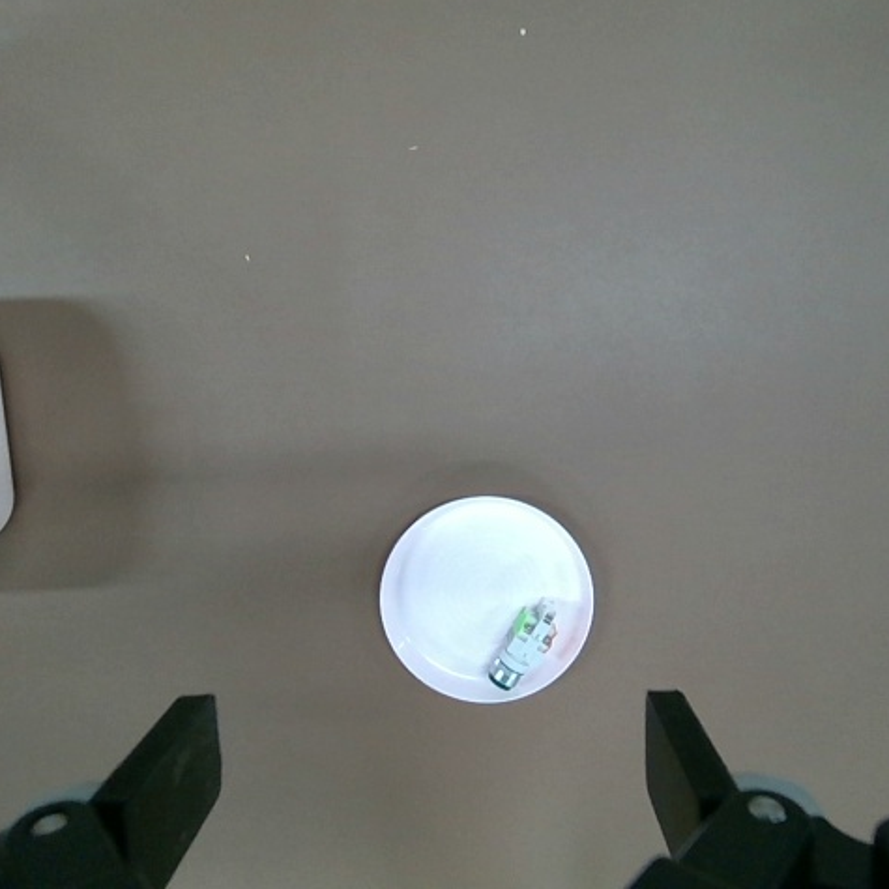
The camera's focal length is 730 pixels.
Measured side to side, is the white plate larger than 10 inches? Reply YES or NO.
NO.
